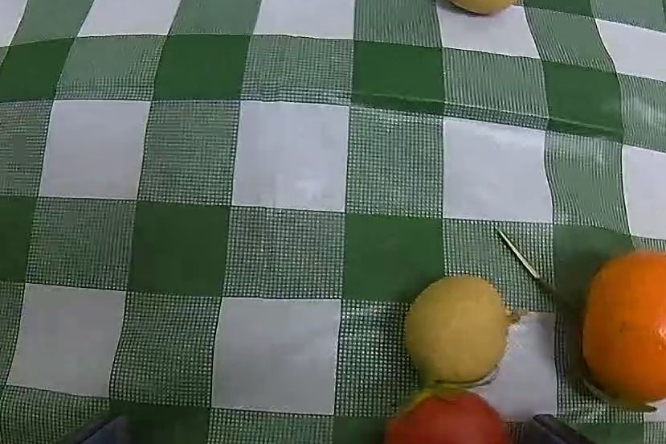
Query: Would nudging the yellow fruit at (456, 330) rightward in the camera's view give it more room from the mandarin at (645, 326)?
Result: no
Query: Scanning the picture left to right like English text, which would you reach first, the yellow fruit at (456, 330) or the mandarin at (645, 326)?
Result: the yellow fruit
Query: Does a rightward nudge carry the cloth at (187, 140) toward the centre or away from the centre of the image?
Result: toward the centre
